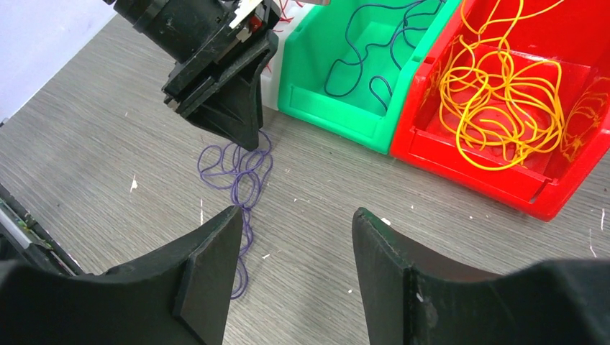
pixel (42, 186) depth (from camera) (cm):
40.0
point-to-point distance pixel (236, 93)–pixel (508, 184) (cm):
21.3
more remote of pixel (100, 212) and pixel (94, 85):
pixel (94, 85)
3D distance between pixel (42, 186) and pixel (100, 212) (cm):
12.0
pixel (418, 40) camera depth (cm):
33.9
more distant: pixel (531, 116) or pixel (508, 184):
pixel (531, 116)
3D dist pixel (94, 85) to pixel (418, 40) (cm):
46.6
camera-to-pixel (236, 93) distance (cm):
25.4
